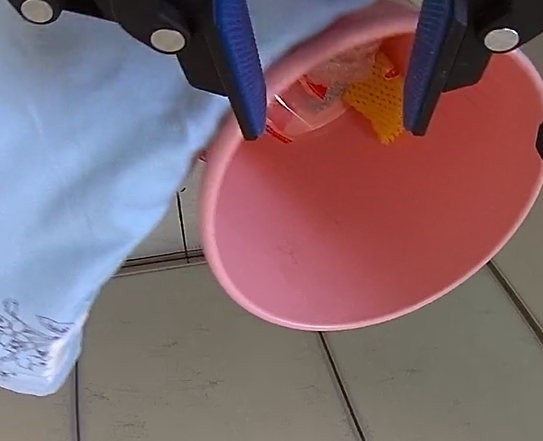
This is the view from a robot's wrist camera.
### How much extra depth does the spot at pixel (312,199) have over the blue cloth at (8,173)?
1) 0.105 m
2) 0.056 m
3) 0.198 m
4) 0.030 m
3

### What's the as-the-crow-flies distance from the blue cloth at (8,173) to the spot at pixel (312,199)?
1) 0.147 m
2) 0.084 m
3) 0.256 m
3

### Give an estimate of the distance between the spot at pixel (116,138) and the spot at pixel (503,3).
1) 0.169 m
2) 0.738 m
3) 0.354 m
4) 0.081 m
1

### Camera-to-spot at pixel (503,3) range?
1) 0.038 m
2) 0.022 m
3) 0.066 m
3

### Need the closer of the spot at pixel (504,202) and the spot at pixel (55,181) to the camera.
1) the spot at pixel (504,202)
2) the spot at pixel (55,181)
2

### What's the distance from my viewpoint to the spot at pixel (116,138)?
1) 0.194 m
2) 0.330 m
1

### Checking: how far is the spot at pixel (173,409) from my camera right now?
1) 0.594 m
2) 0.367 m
1

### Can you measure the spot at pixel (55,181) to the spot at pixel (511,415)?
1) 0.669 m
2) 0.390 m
1

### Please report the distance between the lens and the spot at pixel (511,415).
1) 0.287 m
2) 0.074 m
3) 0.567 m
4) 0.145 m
3

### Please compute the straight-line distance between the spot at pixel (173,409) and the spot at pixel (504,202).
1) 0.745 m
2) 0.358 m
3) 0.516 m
3

